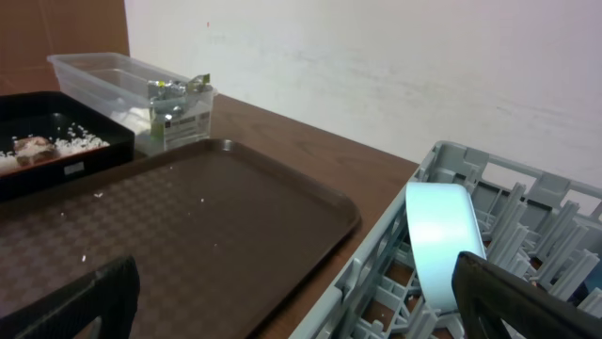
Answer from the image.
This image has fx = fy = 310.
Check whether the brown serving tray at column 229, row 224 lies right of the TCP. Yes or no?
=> No
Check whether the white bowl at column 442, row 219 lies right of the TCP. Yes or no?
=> Yes
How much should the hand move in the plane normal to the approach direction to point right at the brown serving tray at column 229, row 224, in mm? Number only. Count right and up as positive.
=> (-85, -144)
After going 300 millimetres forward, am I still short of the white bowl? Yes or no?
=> No
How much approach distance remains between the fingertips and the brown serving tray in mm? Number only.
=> 235
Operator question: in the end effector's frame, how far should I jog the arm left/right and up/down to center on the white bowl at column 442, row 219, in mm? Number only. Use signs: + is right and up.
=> (111, -63)
